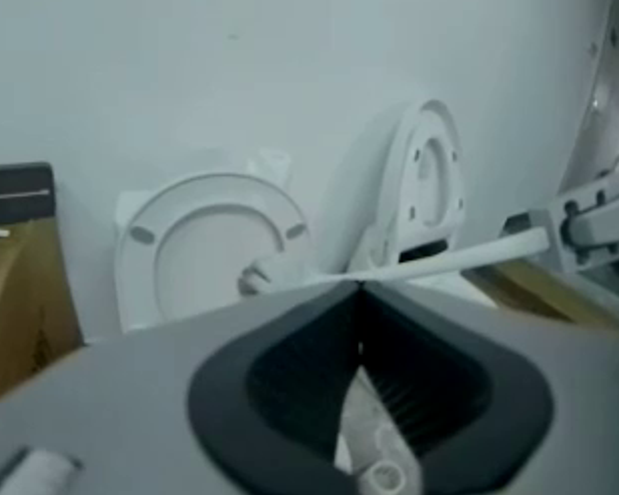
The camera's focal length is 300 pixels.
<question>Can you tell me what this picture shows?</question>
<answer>A blurry gripper camera view shows two white toilet-like fixtures against a pale wall, with a long white rod in front of them and brown boxes off to the side.</answer>
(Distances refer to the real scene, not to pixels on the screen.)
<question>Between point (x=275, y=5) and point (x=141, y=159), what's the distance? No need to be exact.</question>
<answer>51 cm</answer>
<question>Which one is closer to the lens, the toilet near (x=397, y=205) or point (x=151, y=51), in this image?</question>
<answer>Point (x=151, y=51)</answer>
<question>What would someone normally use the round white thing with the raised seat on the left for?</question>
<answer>It is a toilet, which people use to relieve themselves and flush away the waste.</answer>
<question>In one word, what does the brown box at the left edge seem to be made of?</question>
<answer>Cardboard</answer>
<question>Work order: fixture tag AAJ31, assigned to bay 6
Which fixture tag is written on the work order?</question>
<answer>Tag AAJ31</answer>
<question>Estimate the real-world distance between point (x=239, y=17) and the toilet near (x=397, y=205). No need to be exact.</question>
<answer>68 cm</answer>
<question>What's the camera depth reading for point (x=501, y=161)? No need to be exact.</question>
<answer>143 cm</answer>
